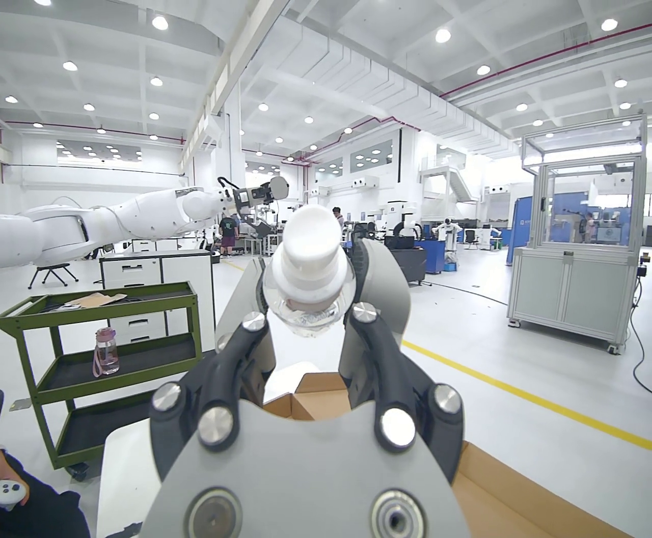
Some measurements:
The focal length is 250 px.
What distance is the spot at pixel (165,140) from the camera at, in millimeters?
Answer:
I'd estimate 6468 mm.
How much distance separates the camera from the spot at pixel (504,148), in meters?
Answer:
The spot at pixel (504,148) sits about 5.490 m away.
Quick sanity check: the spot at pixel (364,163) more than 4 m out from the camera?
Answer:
Yep.
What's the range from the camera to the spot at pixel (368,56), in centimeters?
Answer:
344.4 cm from the camera.
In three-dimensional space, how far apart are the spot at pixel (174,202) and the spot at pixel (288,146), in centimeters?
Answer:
I get 651.5 cm.
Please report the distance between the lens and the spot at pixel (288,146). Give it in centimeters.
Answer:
Its depth is about 641.8 cm.
